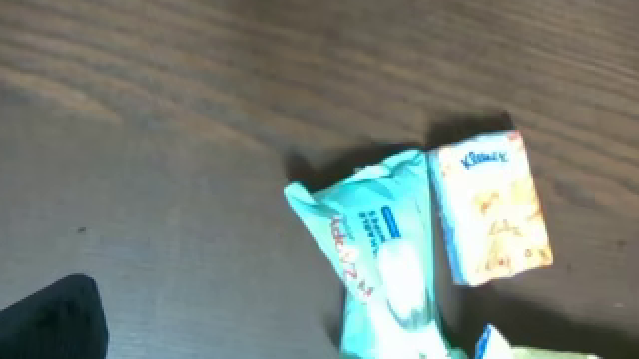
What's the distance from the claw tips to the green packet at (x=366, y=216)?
22.4 cm
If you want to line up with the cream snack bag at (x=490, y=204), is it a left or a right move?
Right
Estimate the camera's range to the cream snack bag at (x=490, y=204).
33.7 cm
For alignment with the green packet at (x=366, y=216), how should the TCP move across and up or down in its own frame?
2.0 cm to the left, then 12.4 cm down
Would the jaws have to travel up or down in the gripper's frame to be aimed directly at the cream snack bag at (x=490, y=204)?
Down
